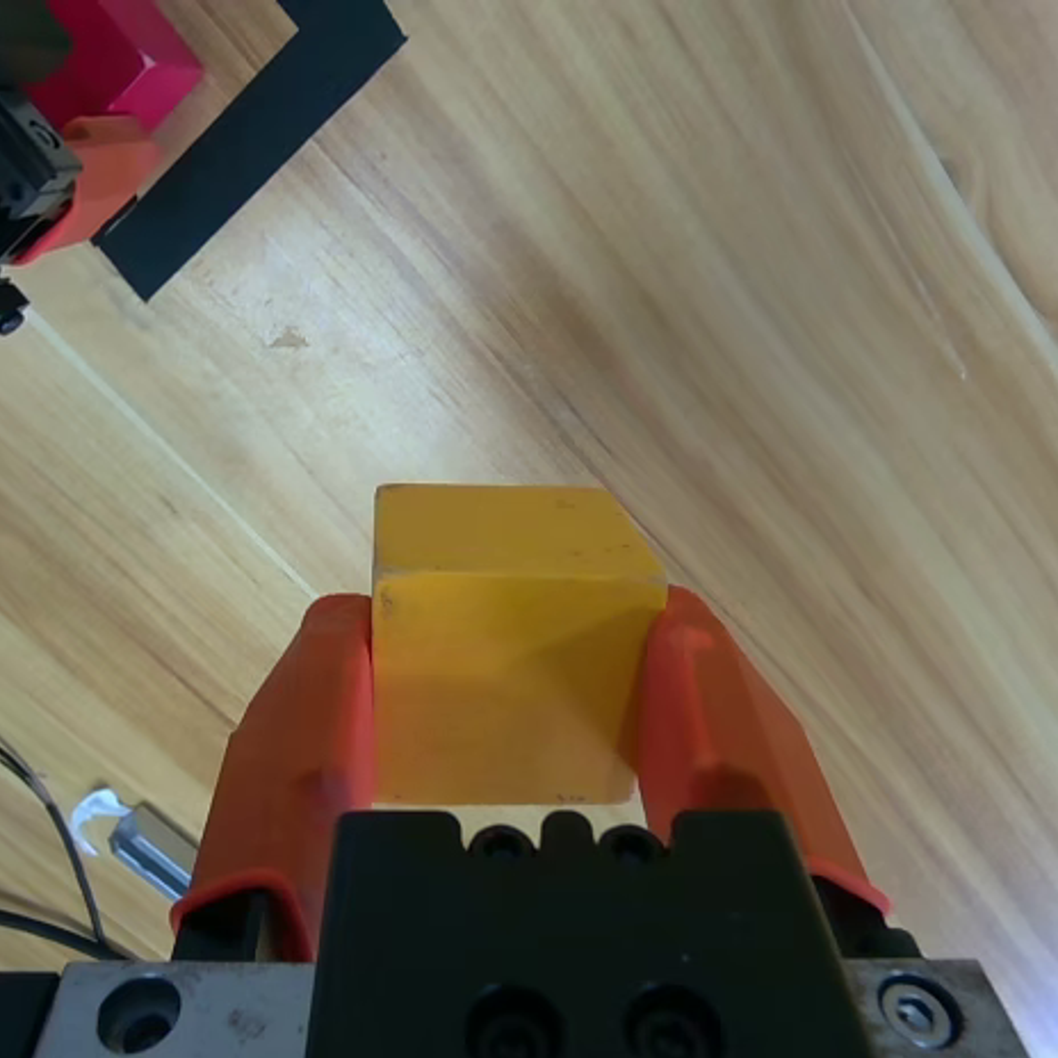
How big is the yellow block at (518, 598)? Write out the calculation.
Actual size ≈ 5.1 cm
Edges: (515, 800), (521, 488)
Size in the image = √((521 - 515)² + (800 - 488)²) = 312 px
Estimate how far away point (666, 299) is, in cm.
25.0
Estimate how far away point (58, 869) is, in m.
0.357
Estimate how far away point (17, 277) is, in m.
0.257
